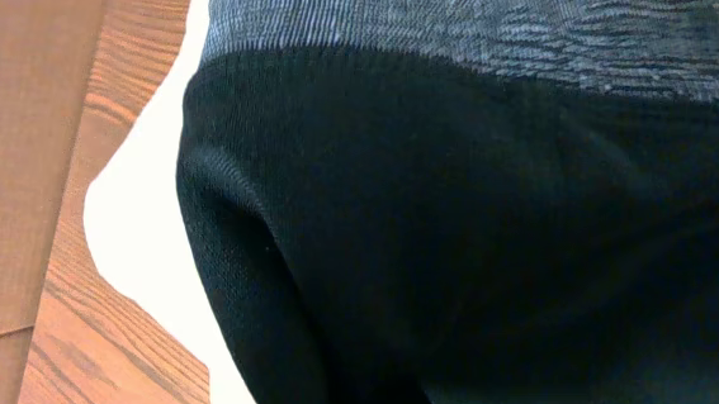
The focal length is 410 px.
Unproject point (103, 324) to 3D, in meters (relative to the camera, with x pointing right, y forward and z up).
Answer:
(-0.237, 0.371, -0.114)

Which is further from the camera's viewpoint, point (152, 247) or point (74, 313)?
point (74, 313)

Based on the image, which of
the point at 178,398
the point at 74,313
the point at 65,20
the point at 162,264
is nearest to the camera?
the point at 162,264

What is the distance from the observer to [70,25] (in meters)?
0.36

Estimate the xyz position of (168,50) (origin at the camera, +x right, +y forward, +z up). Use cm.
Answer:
(-16.0, 33.7, 12.7)

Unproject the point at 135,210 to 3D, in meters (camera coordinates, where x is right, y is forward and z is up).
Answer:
(-0.121, 0.218, -0.005)

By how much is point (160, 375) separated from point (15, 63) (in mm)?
289

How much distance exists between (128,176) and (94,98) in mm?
215

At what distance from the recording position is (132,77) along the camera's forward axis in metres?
0.35

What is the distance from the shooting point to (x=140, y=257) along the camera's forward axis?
0.714 ft

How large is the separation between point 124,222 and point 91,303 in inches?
8.59

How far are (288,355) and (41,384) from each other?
0.48 m

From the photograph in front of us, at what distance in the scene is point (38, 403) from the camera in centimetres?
41.4

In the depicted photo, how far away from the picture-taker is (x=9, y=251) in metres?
0.38

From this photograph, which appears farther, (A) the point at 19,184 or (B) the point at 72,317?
(B) the point at 72,317

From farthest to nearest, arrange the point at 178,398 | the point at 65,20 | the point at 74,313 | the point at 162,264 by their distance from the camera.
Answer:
the point at 74,313 > the point at 65,20 > the point at 178,398 > the point at 162,264

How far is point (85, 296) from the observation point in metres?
0.38

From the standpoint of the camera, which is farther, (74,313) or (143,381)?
(74,313)

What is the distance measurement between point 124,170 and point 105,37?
225mm

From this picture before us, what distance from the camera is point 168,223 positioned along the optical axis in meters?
0.21

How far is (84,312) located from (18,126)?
7.07 inches

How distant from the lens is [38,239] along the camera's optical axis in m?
0.40

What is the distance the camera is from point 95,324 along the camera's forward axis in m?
0.38
